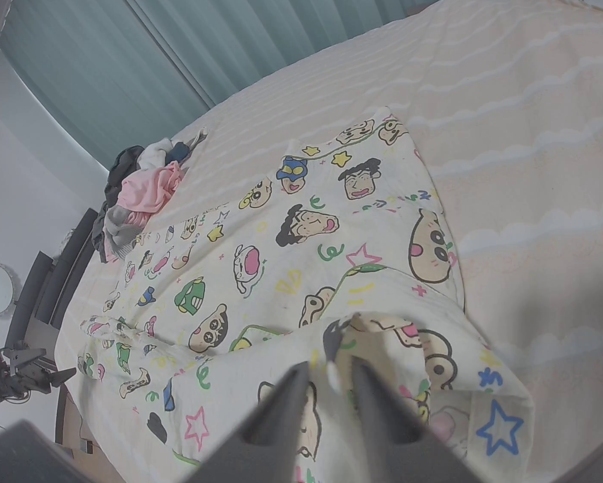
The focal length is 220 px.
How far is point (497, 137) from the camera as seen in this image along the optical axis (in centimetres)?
14.4

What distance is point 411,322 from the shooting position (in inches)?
3.77

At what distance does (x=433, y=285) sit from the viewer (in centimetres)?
11.3

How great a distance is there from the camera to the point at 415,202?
14.5 centimetres

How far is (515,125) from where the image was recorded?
5.30 inches

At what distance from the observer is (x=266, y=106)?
1.867 ft

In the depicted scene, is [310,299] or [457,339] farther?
[310,299]

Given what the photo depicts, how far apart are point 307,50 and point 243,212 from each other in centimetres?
136.6

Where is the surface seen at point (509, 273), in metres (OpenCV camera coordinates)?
(0.124, 0.019, 0.098)

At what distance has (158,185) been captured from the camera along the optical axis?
19.85 inches

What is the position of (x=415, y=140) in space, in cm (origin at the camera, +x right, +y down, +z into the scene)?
(11.3, -10.3, 19.6)

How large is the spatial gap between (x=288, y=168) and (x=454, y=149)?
0.572 feet

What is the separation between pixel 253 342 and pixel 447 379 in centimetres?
12.7

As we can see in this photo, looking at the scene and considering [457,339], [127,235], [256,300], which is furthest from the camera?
[127,235]

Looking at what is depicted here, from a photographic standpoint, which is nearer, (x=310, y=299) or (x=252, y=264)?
(x=310, y=299)

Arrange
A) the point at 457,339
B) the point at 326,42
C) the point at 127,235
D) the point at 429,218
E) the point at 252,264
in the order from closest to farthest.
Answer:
1. the point at 457,339
2. the point at 429,218
3. the point at 252,264
4. the point at 127,235
5. the point at 326,42

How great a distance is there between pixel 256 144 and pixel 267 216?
23.7cm

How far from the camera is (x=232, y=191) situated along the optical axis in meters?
0.33

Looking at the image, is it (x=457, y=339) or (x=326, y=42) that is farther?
(x=326, y=42)

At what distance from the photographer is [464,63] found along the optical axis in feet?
0.70

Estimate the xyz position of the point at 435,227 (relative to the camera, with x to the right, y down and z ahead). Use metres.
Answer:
(0.088, -0.010, 0.130)

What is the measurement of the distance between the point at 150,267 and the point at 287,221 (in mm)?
288

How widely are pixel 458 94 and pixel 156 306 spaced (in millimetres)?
464
